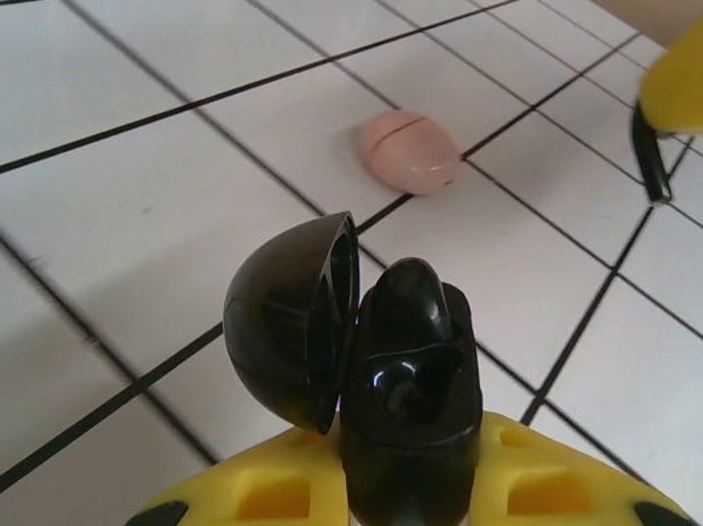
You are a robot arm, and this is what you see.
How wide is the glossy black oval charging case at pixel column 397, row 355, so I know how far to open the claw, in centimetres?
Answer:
4.6cm wide.
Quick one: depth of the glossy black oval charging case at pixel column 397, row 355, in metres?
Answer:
Somewhere near 0.080m.
